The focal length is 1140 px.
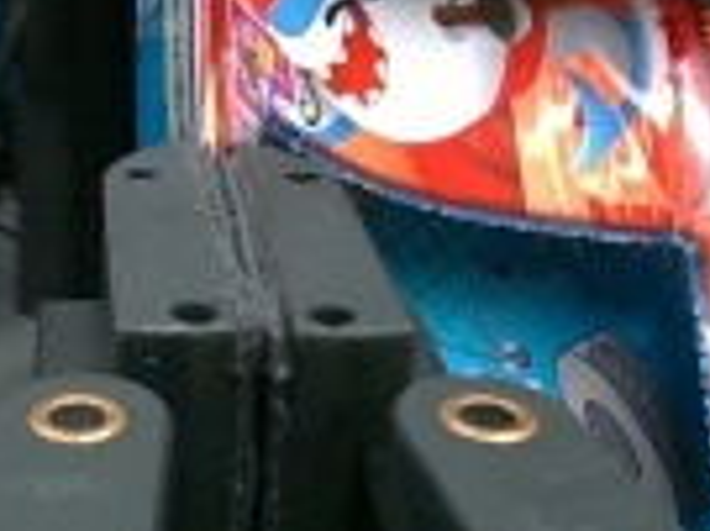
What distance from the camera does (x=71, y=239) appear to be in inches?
67.06

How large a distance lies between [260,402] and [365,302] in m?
0.011

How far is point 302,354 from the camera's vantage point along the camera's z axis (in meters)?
0.085

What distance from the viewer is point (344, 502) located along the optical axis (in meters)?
0.089

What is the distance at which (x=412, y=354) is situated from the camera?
0.087m

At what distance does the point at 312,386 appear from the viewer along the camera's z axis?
85 mm

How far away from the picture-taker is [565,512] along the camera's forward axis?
0.071m

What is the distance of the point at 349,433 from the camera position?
87mm

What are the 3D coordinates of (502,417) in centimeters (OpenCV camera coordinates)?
(1.0, 1.1, 8.3)

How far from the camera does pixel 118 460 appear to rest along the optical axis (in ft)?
0.231

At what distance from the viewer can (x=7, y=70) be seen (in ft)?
6.471

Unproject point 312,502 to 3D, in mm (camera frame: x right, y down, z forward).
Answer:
(-3, 18, 88)

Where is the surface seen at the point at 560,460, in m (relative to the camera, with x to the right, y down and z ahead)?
(0.013, 0.012, 0.077)
